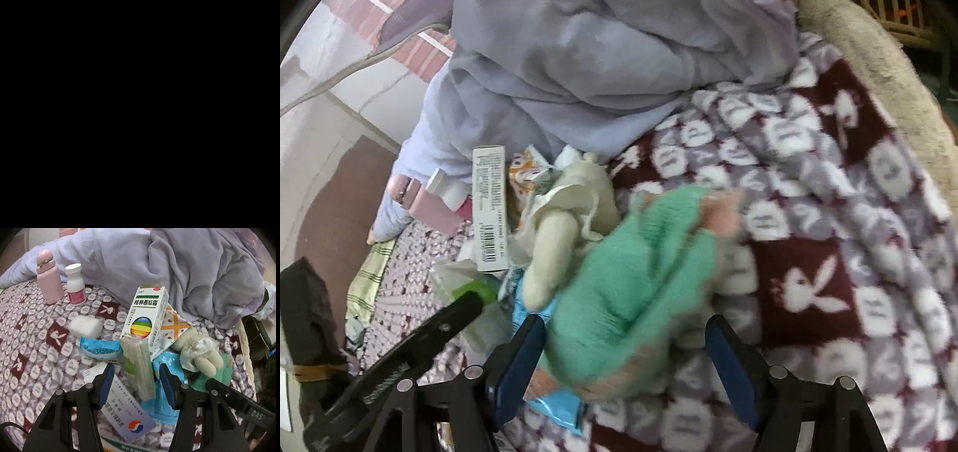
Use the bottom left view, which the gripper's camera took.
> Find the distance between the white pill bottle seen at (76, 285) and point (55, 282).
0.080 m
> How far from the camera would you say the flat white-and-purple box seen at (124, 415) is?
0.106 m
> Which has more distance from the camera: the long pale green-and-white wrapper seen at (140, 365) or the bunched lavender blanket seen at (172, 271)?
The bunched lavender blanket
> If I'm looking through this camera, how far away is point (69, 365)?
0.154 m
